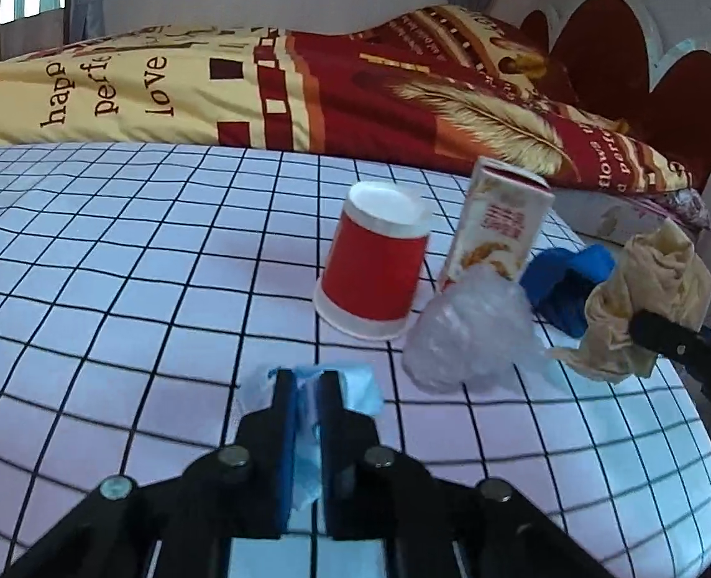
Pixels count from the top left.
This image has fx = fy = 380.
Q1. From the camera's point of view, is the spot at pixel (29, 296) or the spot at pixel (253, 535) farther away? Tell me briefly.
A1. Farther: the spot at pixel (29, 296)

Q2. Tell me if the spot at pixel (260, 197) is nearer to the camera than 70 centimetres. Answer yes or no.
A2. yes

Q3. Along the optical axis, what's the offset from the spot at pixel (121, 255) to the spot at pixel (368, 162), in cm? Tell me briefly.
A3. by 22.6 centimetres

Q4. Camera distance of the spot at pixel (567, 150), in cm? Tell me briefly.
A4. Somewhere near 55.2 centimetres.

